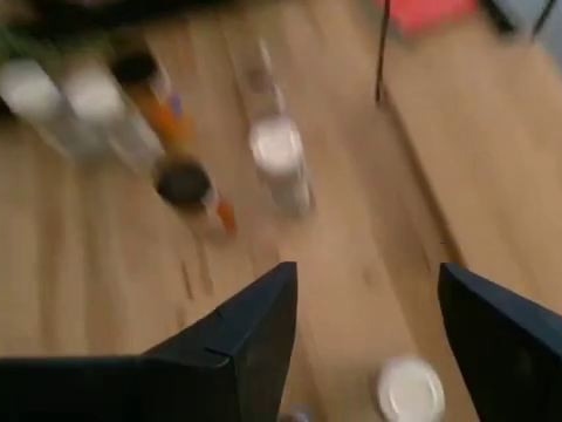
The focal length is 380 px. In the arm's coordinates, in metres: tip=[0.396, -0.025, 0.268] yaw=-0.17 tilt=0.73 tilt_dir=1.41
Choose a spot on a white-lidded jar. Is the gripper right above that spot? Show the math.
White-lidded jar: at (25, 86)
Going straight down, the gripper lands at: (348, 337)
Offset right in the picture ≈ -0.305 m
Offset up in the picture ≈ 0.218 m
Picture right, in the arm's axes = (cos(yaw), sin(yaw)) = (cos(-0.17), sin(-0.17)) = (0.986, -0.169)
Picture up, in the arm's axes = (-sin(yaw), cos(yaw)) = (0.169, 0.986)
Move = offset right * picture right + offset up * picture up = -0.305 * (0.986, -0.169) + 0.218 * (0.169, 0.986) = (-0.264, 0.266) m
Target = tip + move = (0.396, -0.025) + (-0.264, 0.266) = (0.132, 0.241) m
Length of the move = sqrt((-0.264)^2 + 0.266^2) = 0.375 m
Lined up (within 0.02 m)? 0.375 >= 0.02, so no
